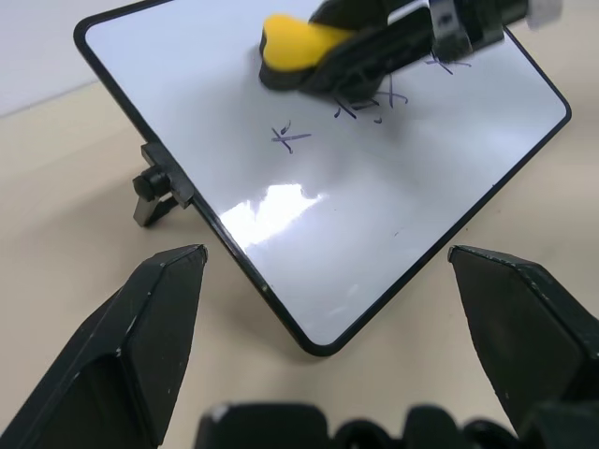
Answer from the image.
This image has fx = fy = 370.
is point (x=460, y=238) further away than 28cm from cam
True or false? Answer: false
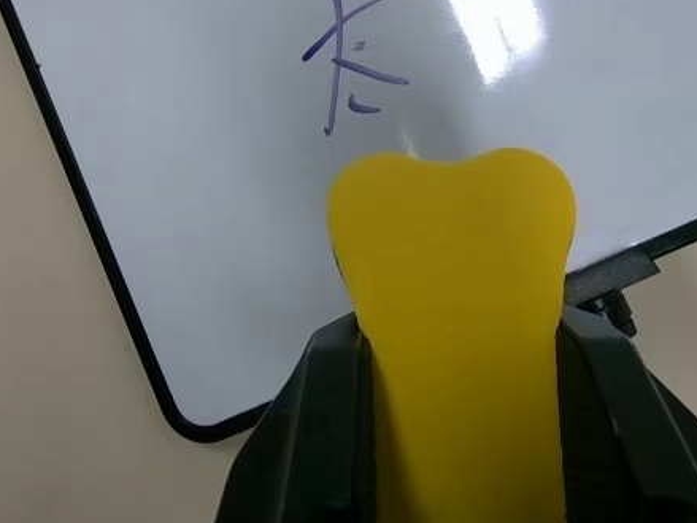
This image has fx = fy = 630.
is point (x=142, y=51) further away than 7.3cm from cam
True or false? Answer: true
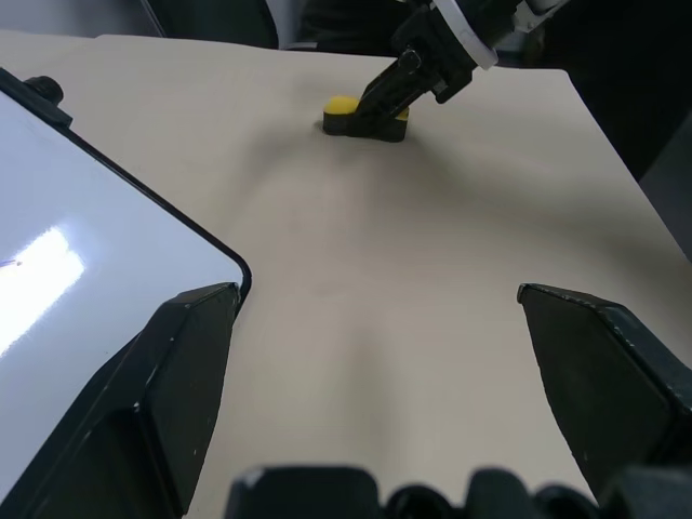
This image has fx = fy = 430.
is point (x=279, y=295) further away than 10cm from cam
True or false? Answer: true
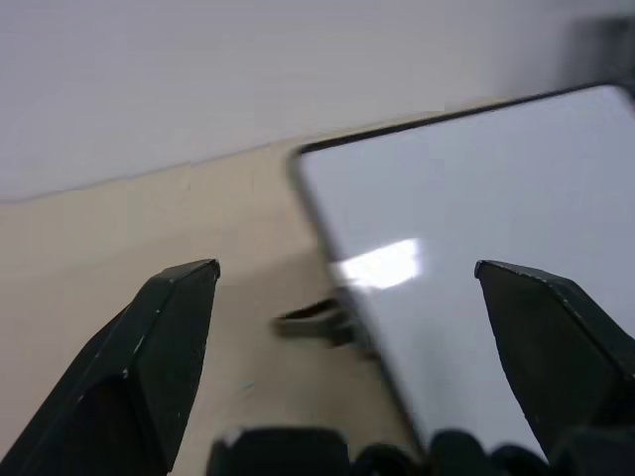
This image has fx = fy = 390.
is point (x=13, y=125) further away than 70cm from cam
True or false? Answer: false
